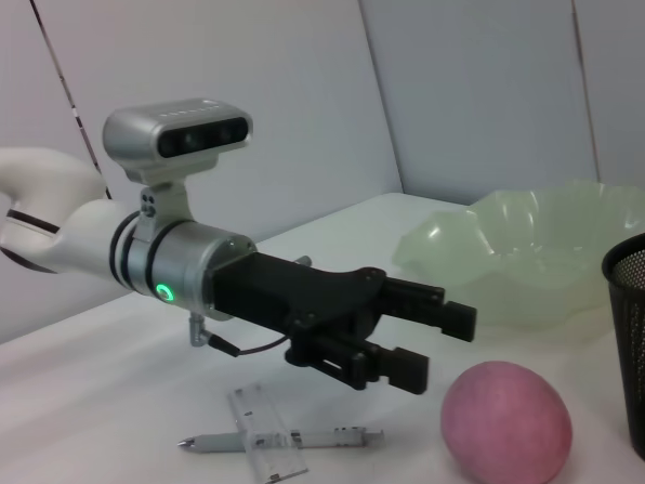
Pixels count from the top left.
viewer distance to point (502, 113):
72.1 centimetres
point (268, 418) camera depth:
47.7 centimetres
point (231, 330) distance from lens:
64.9 centimetres
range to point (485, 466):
33.3 centimetres
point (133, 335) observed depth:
70.8 centimetres
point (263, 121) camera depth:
89.0 centimetres
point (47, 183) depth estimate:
48.0 centimetres
